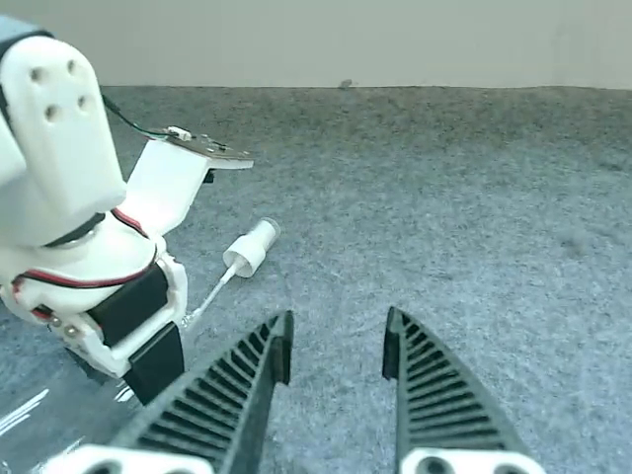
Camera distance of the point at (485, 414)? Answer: 84mm
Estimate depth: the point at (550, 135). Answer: 386mm
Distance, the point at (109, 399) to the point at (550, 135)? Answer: 383mm
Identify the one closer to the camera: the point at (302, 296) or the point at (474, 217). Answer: the point at (302, 296)
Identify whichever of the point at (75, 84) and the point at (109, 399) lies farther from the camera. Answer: the point at (109, 399)
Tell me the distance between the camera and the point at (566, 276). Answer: 284mm
